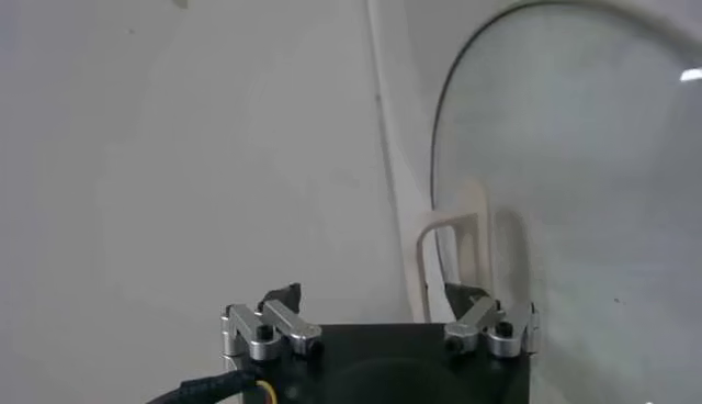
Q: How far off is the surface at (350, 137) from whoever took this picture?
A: 53.9 centimeters
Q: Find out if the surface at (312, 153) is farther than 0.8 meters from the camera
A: no
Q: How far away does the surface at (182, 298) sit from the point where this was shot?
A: 54.6 centimeters
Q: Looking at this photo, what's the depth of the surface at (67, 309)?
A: 52.7 centimeters
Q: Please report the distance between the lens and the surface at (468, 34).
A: 23.4 centimeters
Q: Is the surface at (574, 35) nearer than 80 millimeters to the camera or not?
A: no
